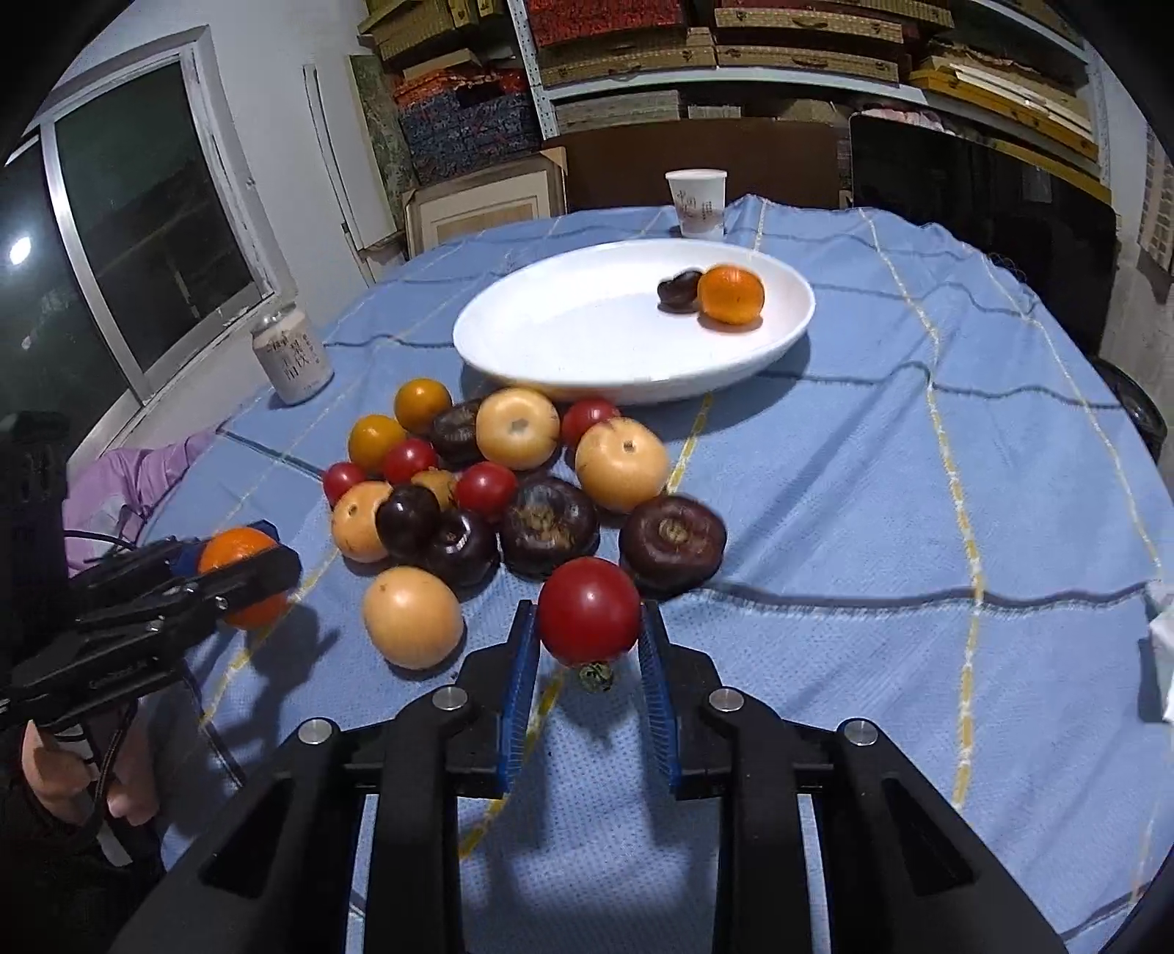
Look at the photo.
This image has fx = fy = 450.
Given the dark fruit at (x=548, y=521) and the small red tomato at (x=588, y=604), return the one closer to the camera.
the small red tomato

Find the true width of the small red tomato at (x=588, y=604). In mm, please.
27 millimetres

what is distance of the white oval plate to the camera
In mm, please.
330 millimetres

